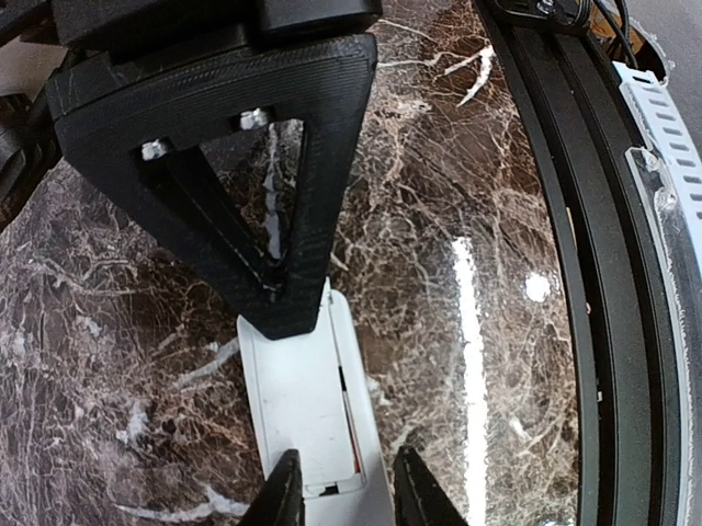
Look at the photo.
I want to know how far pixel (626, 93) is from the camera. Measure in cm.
15.9
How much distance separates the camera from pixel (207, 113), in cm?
6.0
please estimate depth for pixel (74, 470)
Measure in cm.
11.4
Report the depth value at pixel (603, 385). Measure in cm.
11.9
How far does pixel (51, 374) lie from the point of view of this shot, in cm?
12.8
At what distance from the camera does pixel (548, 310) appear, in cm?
12.9
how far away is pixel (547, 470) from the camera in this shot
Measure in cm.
11.0
